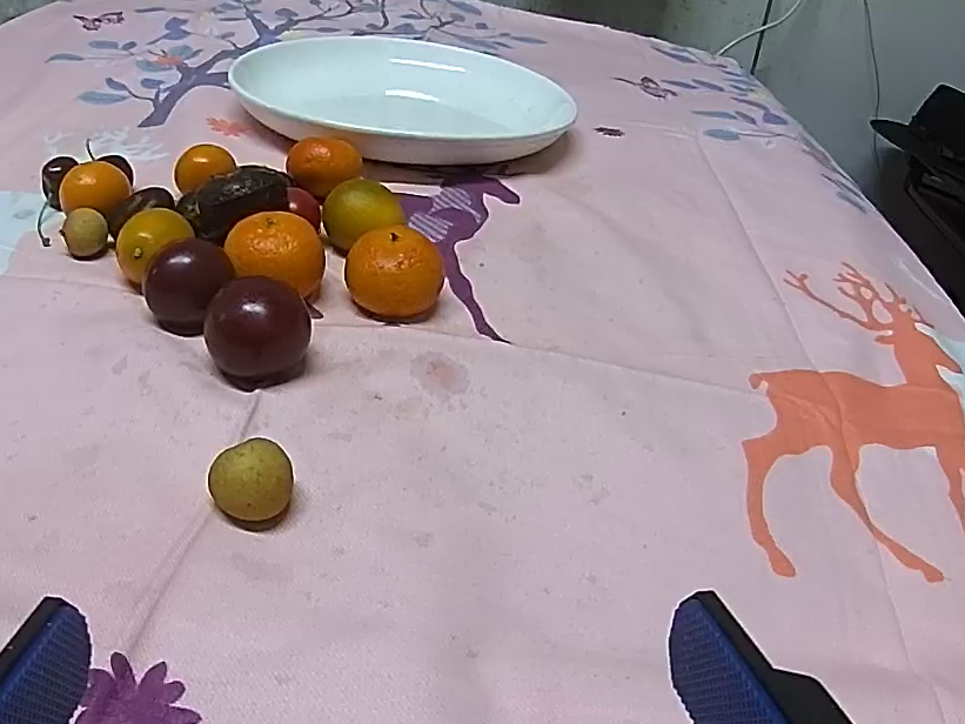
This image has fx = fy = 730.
**How wide is the small yellowish-tan round fruit at 250,481 from the gripper's point of view?**
2.7cm.

**Distance from the small yellowish-tan round fruit at 250,481 to the white plate at 408,99?**
43.3cm.

**What width must the gripper clear to close on the smaller orange fruit at 394,269?**
4.2cm.

